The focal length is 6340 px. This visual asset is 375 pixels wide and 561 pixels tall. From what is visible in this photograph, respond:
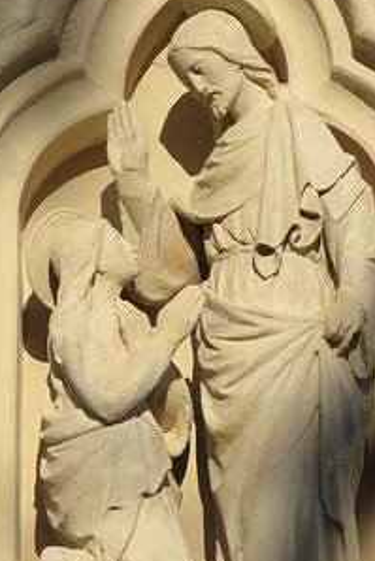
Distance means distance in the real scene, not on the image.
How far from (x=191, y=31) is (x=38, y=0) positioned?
0.42 m

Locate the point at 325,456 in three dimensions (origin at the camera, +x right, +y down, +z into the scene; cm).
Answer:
(31, 40, 1430)

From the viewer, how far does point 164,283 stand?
582 inches

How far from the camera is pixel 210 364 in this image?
572 inches

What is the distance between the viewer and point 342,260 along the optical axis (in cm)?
1461

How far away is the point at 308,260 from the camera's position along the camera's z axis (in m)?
14.7

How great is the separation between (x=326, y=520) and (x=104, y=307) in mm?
777

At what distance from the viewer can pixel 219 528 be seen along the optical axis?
47.5ft

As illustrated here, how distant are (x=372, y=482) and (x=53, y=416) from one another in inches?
31.1

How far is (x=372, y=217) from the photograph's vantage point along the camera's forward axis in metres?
14.7

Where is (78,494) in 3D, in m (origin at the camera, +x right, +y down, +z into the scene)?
(-0.25, 0.48, 14.27)

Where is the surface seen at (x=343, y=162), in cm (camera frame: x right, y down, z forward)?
(36, -27, 1479)

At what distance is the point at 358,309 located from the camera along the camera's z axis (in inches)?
569

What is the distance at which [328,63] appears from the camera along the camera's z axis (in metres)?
15.0

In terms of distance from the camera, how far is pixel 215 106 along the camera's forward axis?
1494 centimetres

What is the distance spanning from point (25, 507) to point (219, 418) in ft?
1.73

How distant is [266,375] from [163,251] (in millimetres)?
522

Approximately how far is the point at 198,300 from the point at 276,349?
0.30m
